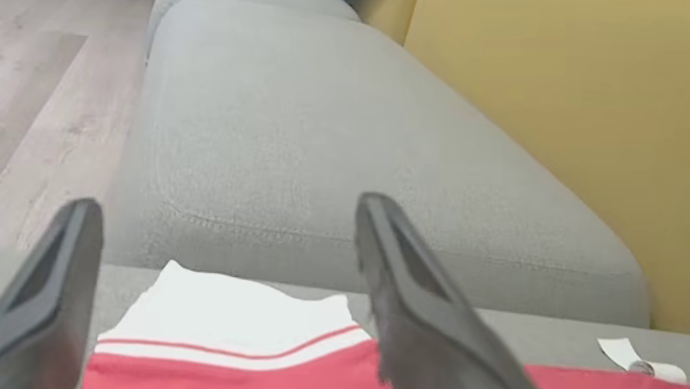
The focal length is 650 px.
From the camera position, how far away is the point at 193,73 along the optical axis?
0.93 meters

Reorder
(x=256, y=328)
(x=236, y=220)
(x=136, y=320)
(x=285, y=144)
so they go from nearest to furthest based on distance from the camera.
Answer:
(x=136, y=320) → (x=256, y=328) → (x=236, y=220) → (x=285, y=144)

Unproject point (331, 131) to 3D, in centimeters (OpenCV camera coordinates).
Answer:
(-1.8, -7.6, 78.5)

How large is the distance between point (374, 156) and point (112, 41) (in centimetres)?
178.8

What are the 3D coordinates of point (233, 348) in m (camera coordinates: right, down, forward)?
(-0.065, 0.089, 0.378)

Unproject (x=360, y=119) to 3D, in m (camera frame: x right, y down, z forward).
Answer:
(0.018, -0.097, 0.844)

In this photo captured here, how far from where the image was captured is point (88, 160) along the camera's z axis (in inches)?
53.75

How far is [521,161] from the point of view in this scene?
90.9 cm

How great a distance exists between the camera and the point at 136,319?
1.226 feet

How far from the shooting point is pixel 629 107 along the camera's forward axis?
34.67 inches

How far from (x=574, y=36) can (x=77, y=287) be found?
3.385ft

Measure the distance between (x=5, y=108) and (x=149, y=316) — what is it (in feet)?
4.42

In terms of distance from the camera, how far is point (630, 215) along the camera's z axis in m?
0.85

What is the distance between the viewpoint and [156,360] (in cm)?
33.7

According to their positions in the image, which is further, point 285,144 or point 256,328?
point 285,144

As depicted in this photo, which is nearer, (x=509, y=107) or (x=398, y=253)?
(x=398, y=253)

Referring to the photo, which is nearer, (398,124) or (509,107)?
(398,124)

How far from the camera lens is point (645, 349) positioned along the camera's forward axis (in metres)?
0.52

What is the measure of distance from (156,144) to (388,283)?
2.180 feet

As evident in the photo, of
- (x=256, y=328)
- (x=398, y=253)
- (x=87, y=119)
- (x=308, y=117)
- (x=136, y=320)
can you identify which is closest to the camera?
(x=398, y=253)

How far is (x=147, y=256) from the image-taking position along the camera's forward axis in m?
0.60

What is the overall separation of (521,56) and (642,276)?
1.580ft

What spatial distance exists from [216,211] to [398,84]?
0.56 m
